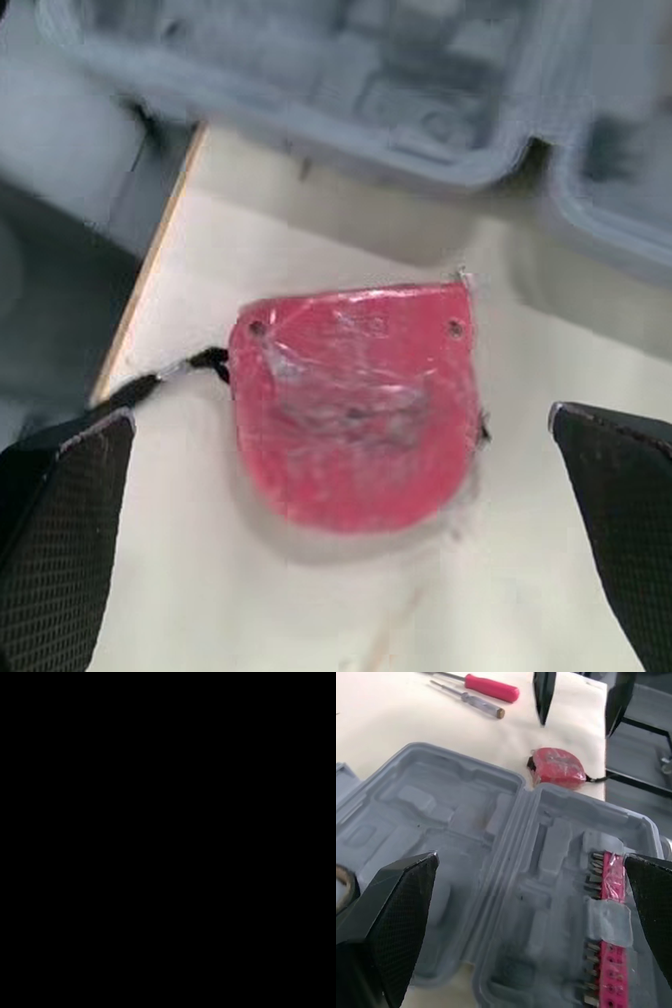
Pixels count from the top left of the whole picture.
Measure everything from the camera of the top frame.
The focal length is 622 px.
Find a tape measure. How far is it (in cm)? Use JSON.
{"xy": [355, 401], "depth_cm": 14.1}
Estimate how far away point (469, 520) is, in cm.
15.3
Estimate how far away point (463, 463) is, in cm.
14.1
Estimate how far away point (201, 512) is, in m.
0.152
